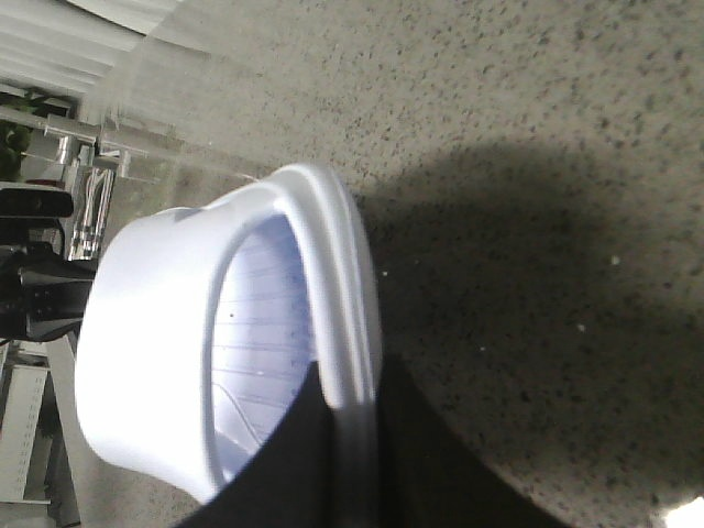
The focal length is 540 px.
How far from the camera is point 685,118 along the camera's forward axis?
5.32 inches

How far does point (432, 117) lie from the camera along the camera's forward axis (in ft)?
0.716

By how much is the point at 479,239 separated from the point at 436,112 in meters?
0.062

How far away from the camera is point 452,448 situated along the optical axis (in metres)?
0.079

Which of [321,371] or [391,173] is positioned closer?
[321,371]

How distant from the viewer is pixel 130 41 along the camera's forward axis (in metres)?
0.884

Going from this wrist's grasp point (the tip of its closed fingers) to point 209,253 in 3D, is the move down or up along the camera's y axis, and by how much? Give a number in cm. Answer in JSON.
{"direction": "up", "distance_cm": 3.2}

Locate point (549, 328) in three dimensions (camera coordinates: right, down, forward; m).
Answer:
(0.056, 0.022, 0.156)

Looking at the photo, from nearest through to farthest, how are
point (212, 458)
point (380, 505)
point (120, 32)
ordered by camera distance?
point (380, 505)
point (212, 458)
point (120, 32)

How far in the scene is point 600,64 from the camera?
0.159 meters

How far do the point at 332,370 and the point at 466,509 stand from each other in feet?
0.118

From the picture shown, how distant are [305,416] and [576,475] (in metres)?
0.089

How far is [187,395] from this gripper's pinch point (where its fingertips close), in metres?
0.041

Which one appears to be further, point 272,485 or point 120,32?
point 120,32

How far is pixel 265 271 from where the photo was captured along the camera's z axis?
0.178 meters

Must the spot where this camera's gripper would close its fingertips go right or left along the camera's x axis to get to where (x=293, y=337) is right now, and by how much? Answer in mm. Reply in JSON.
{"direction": "left", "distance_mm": 21}

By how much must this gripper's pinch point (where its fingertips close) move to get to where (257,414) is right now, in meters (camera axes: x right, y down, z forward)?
(-0.033, 0.021, 0.058)

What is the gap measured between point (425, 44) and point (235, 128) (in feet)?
0.723

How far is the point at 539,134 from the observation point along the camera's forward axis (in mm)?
172

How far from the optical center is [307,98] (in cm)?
31.8

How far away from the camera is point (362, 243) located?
0.103 meters

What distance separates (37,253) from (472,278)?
1.131ft

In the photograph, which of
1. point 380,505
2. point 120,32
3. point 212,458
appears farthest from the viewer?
point 120,32

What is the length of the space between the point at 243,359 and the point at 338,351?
0.326ft

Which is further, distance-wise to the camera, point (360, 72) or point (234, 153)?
point (234, 153)

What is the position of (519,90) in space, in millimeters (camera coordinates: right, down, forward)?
(55, -54, 182)

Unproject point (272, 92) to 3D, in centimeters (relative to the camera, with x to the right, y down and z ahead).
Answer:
(-5.7, -10.8, 36.6)
